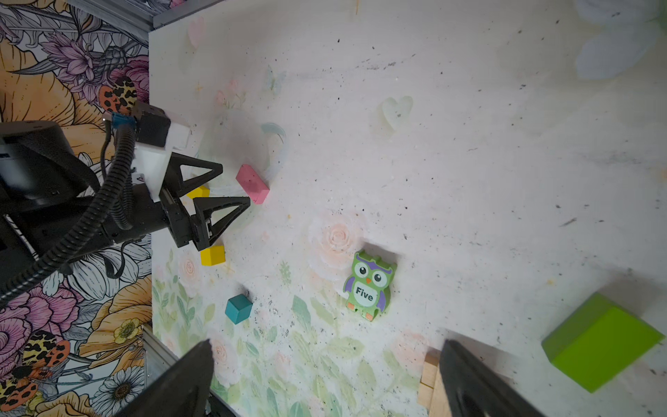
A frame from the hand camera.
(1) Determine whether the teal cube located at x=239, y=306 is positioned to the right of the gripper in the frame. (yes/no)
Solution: no
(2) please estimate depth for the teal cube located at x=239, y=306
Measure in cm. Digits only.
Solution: 40
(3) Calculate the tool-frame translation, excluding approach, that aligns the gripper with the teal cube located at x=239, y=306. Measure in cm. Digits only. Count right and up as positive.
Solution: (-14, -21)
